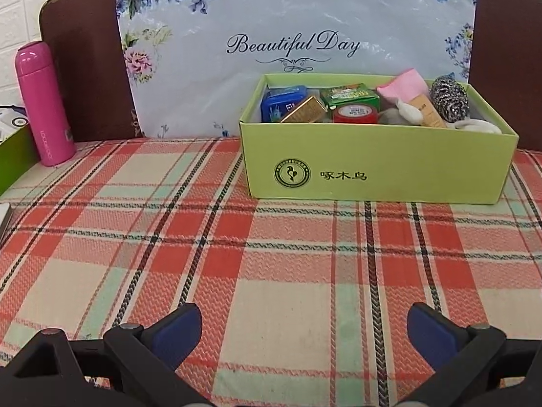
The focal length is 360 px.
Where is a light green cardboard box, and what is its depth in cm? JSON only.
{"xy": [377, 166], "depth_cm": 34.7}
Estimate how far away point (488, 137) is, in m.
0.315
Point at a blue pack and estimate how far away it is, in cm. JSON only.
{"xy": [278, 105], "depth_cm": 40.9}
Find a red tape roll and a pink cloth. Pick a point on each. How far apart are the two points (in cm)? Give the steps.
Red tape roll: pixel (355, 113), depth ≈ 36.3 cm
Pink cloth: pixel (401, 85), depth ≈ 42.5 cm
Difference in the image plane ≈ 9.1 cm
Depth difference = 42.5 - 36.3 = 6.2 cm
Total distance = √(difference in the image plane² + depth difference²) = √(9.1² + 6.2²) = 11.0 cm
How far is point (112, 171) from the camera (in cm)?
43.3
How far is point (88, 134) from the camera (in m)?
0.525
